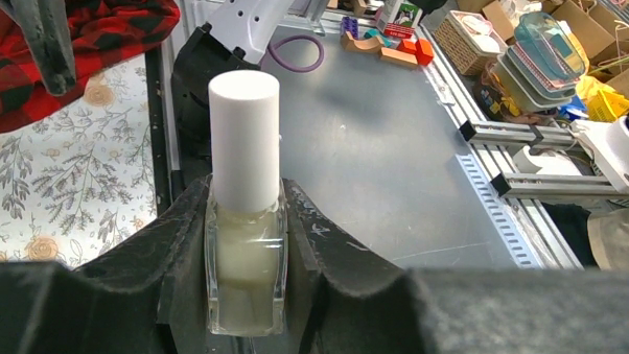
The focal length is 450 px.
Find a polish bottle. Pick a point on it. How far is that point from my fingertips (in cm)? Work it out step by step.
Where the fingertips would meet: pixel (246, 189), depth ≈ 14.9 cm
Polish bottle: pixel (246, 220), depth ≈ 11.0 cm
Ahead = object depth - fingertip depth = 11.0 - 14.9 = -3.9 cm
Right of the fingertips ≈ 0.0 cm
Down from the fingertips ≈ 0.3 cm
Straight-line distance = √(ahead² + right² + down²) = √((-3.9)² + 0.0² + 0.3²) = 3.9 cm
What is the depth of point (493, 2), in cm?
290.4
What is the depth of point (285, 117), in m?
0.67
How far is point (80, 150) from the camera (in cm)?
52.5
